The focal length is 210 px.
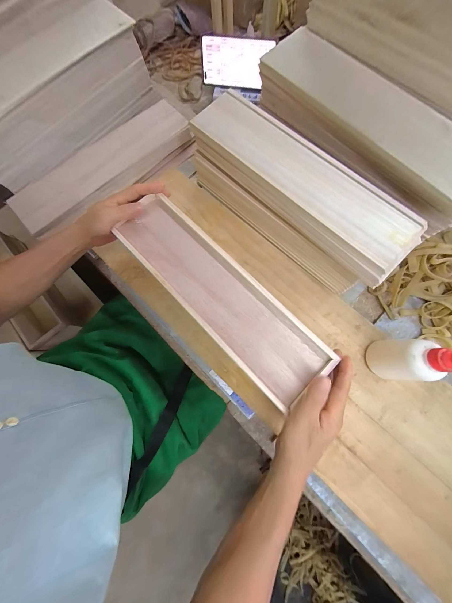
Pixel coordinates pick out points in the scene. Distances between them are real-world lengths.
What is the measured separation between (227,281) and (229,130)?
0.24 m

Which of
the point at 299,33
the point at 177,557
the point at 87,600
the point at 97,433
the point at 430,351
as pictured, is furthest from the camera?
the point at 177,557

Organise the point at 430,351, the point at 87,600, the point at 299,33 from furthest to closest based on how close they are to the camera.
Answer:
the point at 299,33, the point at 430,351, the point at 87,600

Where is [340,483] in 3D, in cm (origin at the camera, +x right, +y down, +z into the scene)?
(18.0, 28.5, 33.2)

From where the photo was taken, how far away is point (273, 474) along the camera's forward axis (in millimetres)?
249

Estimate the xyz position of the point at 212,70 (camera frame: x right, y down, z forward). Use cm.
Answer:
(-3.3, -55.8, 51.1)

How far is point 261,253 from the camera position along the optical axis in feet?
1.40

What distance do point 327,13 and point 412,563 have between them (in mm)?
844

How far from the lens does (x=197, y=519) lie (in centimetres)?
91.5

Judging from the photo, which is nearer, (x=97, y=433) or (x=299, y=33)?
(x=97, y=433)

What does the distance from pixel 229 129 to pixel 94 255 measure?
350 millimetres

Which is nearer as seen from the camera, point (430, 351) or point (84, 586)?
point (84, 586)

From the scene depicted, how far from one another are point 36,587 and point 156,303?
13.12 inches

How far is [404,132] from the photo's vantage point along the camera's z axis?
320mm

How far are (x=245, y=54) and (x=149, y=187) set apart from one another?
42.1 cm

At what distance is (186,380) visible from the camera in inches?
19.27

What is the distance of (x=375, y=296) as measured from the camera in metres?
0.42

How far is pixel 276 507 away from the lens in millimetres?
236

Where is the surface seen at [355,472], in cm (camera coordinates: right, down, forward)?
(20.3, 26.8, 33.4)

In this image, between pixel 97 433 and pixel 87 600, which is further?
pixel 97 433

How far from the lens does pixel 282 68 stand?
1.201 feet

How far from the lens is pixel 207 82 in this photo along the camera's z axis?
1.746ft

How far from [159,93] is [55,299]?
65.9cm
